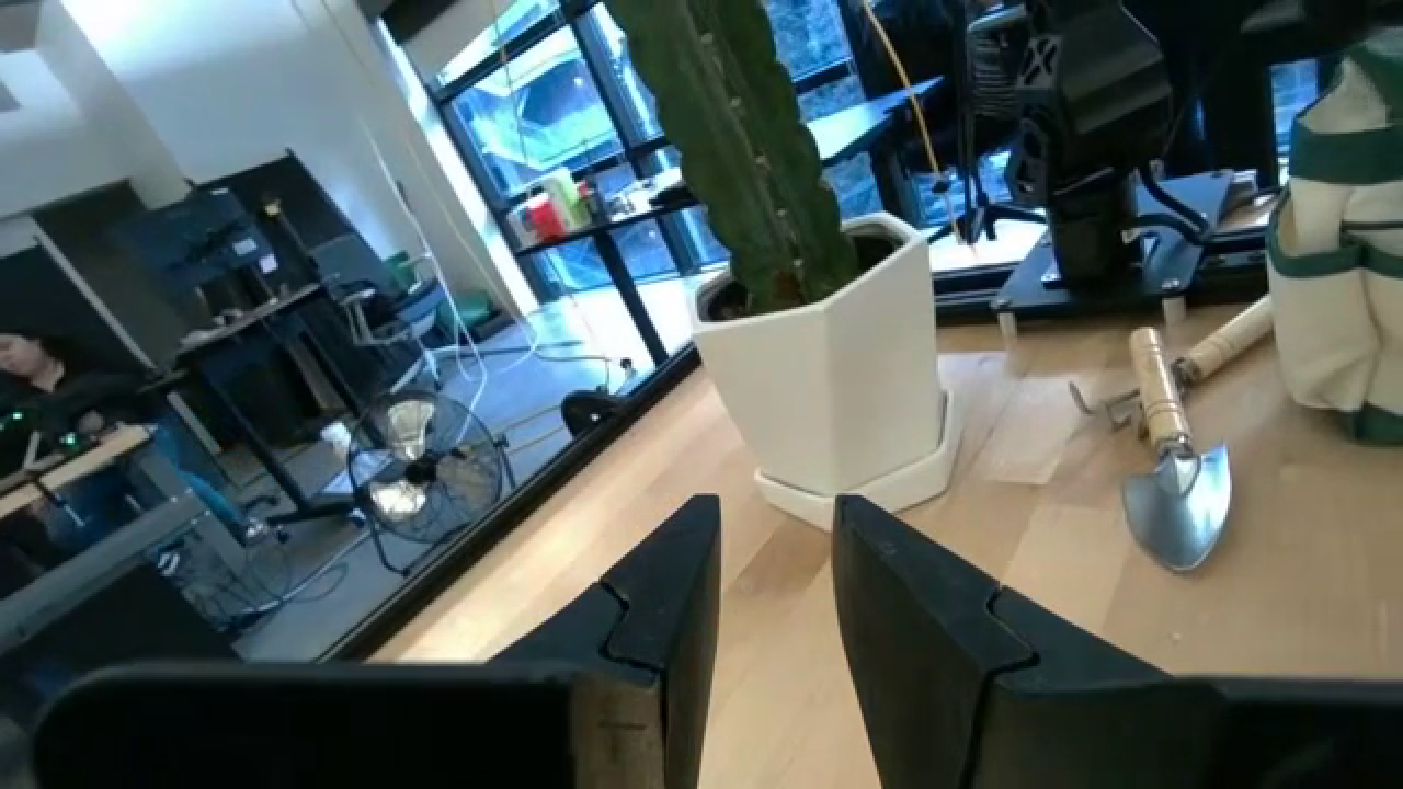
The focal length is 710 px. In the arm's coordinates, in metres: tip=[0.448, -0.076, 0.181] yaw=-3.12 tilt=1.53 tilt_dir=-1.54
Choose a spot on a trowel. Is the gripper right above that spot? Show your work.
Trowel: pixel (1176, 496)
Spot straight below the gripper: below the image
Error right in the image ≈ 0.157 m
Error up in the image ≈ 0.185 m
Image right, in the arm's axes = (cos(yaw), sin(yaw)) = (cos(-3.12), sin(-3.12)) = (-1.000, -0.022)
Image up, in the arm's axes = (-sin(yaw), cos(yaw)) = (0.022, -1.000)
Move = error right × image right + error up × image up = 0.157 × (-1.000, -0.022) + 0.185 × (0.022, -1.000) = (-0.153, -0.188) m
New position = tip + move = (0.448, -0.076) + (-0.153, -0.188) = (0.295, -0.264) m
Distance to move = √((-0.153)² + (-0.188)²) = 0.242 m
Lined up (within 0.02 m)? 0.242 ≥ 0.02, so no
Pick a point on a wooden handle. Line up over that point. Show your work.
Wooden handle: pixel (1167, 419)
Spot straight below the gripper: below the image
Error right in the image ≈ 0.179 m
Error up in the image ≈ 0.226 m
Image right, in the arm's axes = (cos(yaw), sin(yaw)) = (cos(-3.12), sin(-3.12)) = (-1.000, -0.022)
Image up, in the arm's axes = (-sin(yaw), cos(yaw)) = (0.022, -1.000)
Move = error right × image right + error up × image up = 0.179 × (-1.000, -0.022) + 0.226 × (0.022, -1.000) = (-0.174, -0.230) m
New position = tip + move = (0.448, -0.076) + (-0.174, -0.230) = (0.274, -0.306) m
Distance to move = √((-0.174)² + (-0.230)²) = 0.288 m
Lined up already (within 0.02 m)? 0.288 ≥ 0.02, so no
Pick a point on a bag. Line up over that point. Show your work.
Bag: pixel (1338, 264)
Spot straight below the gripper: below the image
Error right in the image ≈ 0.221 m
Error up in the image ≈ 0.176 m
Image right, in the arm's axes = (cos(yaw), sin(yaw)) = (cos(-3.12), sin(-3.12)) = (-1.000, -0.022)
Image up, in the arm's axes = (-sin(yaw), cos(yaw)) = (0.022, -1.000)
Move = error right × image right + error up × image up = 0.221 × (-1.000, -0.022) + 0.176 × (0.022, -1.000) = (-0.217, -0.181) m
New position = tip + move = (0.448, -0.076) + (-0.217, -0.181) = (0.231, -0.257) m
Distance to move = √((-0.217)² + (-0.181)²) = 0.283 m
Lined up already (within 0.02 m)? 0.283 ≥ 0.02, so no
